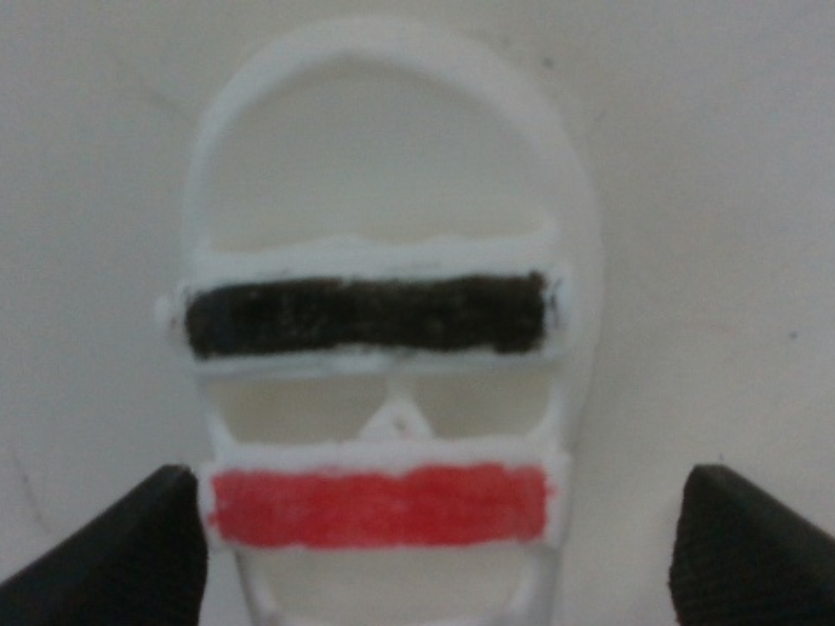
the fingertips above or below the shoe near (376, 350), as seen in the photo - below
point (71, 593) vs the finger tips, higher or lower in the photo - lower
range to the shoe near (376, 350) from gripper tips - 0.046 m
